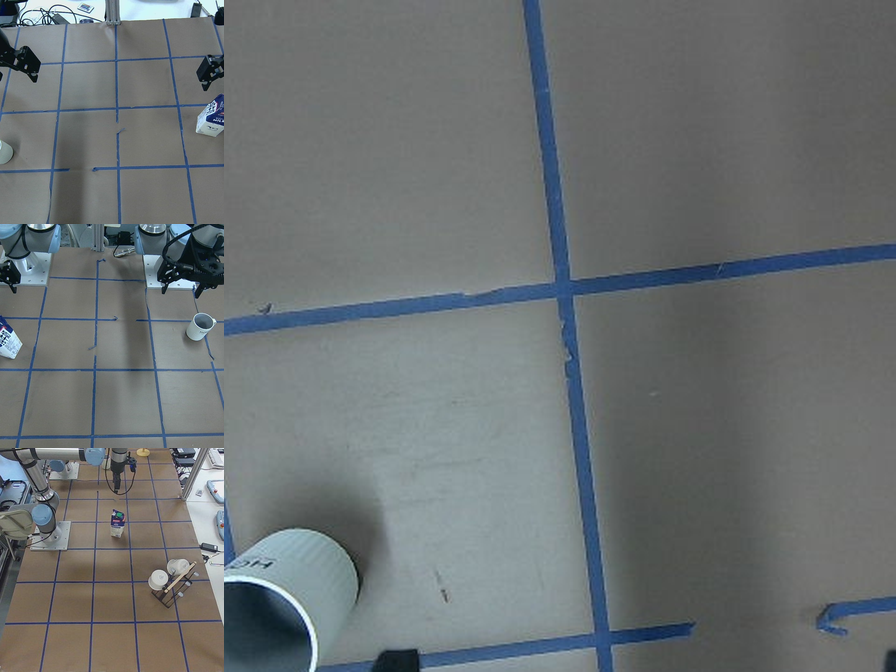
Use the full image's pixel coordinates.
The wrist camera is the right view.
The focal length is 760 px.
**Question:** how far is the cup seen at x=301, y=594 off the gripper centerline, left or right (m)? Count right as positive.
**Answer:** -0.170

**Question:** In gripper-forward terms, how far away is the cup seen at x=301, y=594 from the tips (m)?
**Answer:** 0.246

